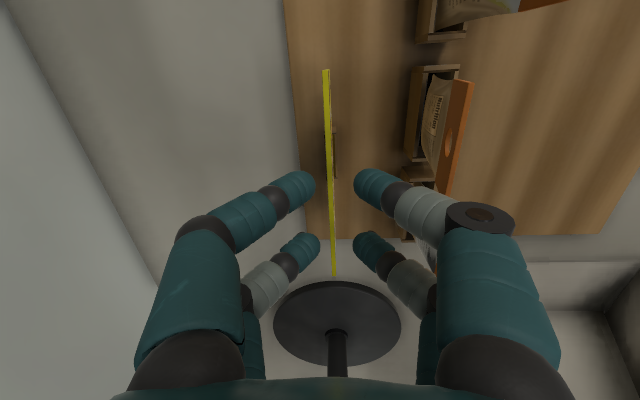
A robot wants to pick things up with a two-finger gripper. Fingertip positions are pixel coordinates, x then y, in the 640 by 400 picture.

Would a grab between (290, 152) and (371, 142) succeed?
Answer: Yes

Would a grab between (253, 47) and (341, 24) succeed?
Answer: No

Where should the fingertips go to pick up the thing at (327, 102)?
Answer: [[313, 175], [350, 174]]

